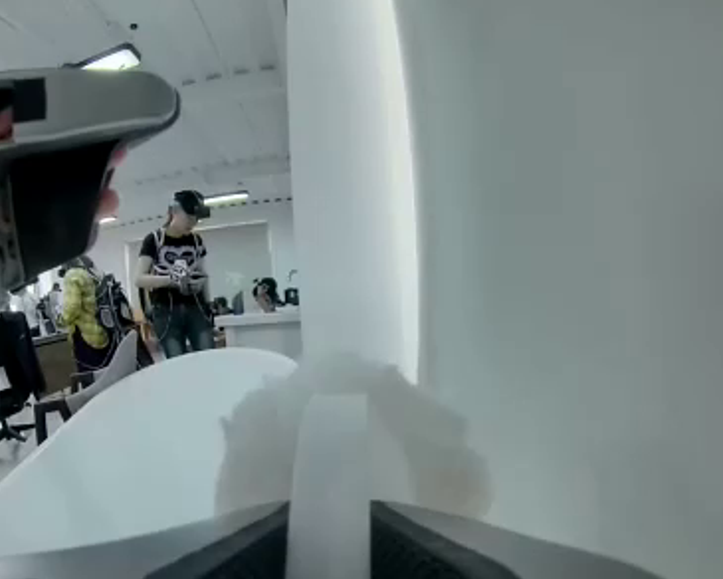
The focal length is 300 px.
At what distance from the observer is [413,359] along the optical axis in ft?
1.40

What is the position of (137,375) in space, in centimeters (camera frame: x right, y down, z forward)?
(-75.1, 26.2, 82.1)

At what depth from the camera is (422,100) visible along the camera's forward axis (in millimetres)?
351

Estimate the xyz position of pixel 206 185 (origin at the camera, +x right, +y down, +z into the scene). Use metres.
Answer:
(-2.097, -1.508, 3.862)

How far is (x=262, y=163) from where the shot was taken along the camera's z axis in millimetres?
3887

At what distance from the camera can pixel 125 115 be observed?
0.361 feet

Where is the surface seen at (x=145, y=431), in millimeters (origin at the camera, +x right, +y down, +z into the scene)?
(-654, 403, 704)

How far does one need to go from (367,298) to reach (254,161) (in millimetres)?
4113

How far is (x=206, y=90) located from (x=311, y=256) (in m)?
2.71

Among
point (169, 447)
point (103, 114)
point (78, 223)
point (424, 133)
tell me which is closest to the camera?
point (103, 114)

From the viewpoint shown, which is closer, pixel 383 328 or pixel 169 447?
pixel 383 328

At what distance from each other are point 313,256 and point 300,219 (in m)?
0.06

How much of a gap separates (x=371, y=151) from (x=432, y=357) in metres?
0.30

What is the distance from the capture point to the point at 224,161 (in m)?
3.66

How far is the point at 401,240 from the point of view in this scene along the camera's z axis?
422 mm

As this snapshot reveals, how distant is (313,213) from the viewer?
0.42m

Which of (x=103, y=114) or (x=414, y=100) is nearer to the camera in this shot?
(x=103, y=114)

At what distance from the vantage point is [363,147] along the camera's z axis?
1.382ft

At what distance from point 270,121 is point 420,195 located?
3.22 m

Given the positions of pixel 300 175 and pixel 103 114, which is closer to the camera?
pixel 103 114

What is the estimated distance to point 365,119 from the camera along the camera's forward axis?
0.42 metres

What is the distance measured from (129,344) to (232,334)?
0.51 meters

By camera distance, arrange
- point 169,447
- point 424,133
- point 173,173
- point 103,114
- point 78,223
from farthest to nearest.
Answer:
1. point 173,173
2. point 169,447
3. point 424,133
4. point 78,223
5. point 103,114
